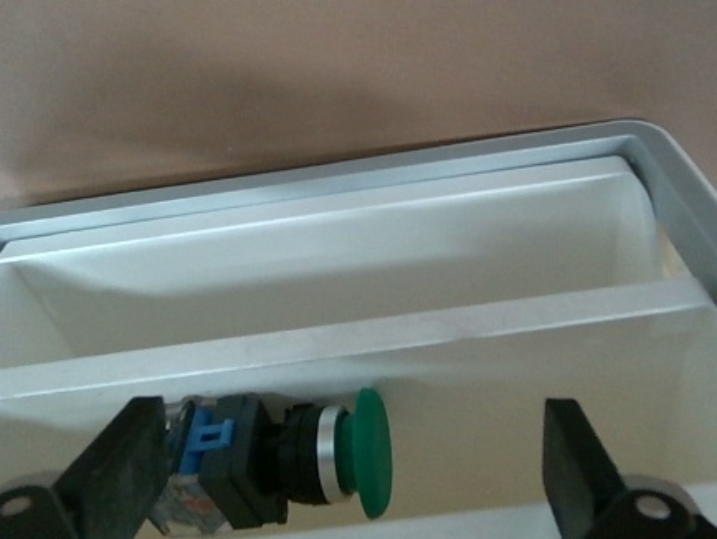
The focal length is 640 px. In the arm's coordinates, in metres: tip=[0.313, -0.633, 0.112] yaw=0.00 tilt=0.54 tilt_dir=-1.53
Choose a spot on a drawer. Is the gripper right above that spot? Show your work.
Drawer: at (357, 343)
Spot straight below the gripper: (357, 336)
Gap right in the image ≈ -0.001 m
Gap up in the image ≈ -0.004 m
Image right, in the arm's axes = (cos(yaw), sin(yaw)) = (cos(0.00), sin(0.00)) = (1.000, 0.000)
Image up, in the arm's axes = (-sin(yaw), cos(yaw)) = (0.000, 1.000)
Move = gap right × image right + gap up × image up = -0.001 × (1.000, 0.000) + (-0.004) × (0.000, 1.000) = (-0.001, -0.004) m
Target = tip + move = (0.313, -0.633) + (-0.001, -0.004) = (0.312, -0.637) m
Distance to move = √((-0.001)² + (-0.004)²) = 0.004 m
Lined up (within 0.02 m)? 0.004 < 0.02, so yes
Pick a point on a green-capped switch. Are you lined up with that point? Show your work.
Green-capped switch: at (294, 457)
Spot straight below the gripper: (357, 336)
Gap right in the image ≈ -0.021 m
Gap up in the image ≈ -0.030 m
Image right, in the arm's axes = (cos(yaw), sin(yaw)) = (cos(0.00), sin(0.00)) = (1.000, 0.000)
Image up, in the arm's axes = (-sin(yaw), cos(yaw)) = (0.000, 1.000)
Move = gap right × image right + gap up × image up = -0.021 × (1.000, 0.000) + (-0.030) × (0.000, 1.000) = (-0.021, -0.030) m
Target = tip + move = (0.313, -0.633) + (-0.021, -0.030) = (0.292, -0.663) m
Distance to move = √((-0.021)² + (-0.030)²) = 0.037 m
Lined up (within 0.02 m)? 0.037 ≥ 0.02, so no
